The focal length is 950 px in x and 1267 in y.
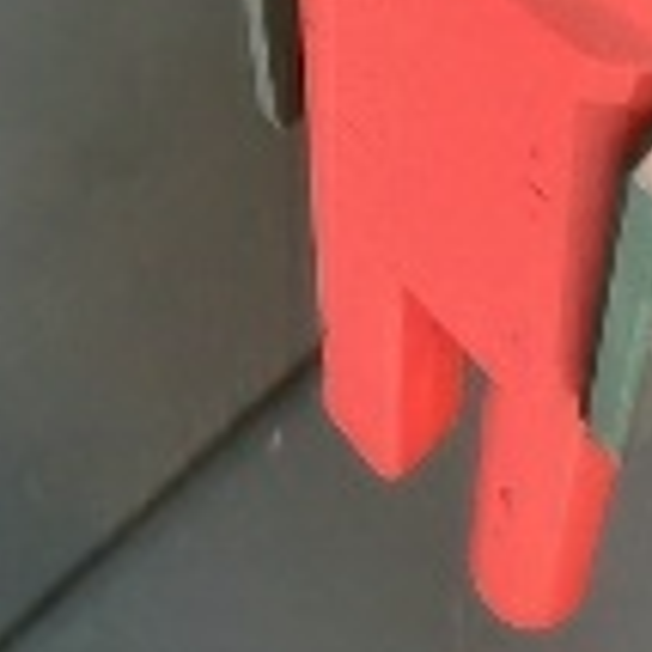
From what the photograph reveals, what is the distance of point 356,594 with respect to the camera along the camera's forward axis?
0.302 metres

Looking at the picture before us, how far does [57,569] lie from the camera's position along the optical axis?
30.4 cm

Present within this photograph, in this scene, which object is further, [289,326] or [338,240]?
[289,326]

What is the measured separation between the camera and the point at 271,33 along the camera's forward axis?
5.99 inches

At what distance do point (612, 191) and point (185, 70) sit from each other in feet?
0.762

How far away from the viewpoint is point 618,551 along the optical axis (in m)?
0.300

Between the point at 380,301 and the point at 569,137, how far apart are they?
0.197 feet

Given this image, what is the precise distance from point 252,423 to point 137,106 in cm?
8.9

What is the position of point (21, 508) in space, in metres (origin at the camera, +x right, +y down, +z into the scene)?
(-0.093, 0.043, 0.300)

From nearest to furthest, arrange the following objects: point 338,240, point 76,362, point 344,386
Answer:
point 338,240 → point 344,386 → point 76,362

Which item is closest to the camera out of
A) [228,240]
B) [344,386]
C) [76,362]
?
[344,386]

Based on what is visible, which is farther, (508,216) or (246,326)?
(246,326)

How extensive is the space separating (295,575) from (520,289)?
0.640 feet

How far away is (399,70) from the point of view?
13.0cm

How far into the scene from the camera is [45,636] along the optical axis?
1.001ft

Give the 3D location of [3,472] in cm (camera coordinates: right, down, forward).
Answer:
(-9.8, 3.4, 29.7)

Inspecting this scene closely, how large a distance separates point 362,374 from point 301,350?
16.0 centimetres

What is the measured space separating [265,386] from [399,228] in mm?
192

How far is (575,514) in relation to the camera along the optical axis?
0.501ft

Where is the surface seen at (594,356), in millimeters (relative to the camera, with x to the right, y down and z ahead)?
(37, 3, 128)

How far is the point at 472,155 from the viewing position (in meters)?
0.124

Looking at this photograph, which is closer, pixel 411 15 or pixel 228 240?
pixel 411 15

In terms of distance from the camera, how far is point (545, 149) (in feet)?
0.367
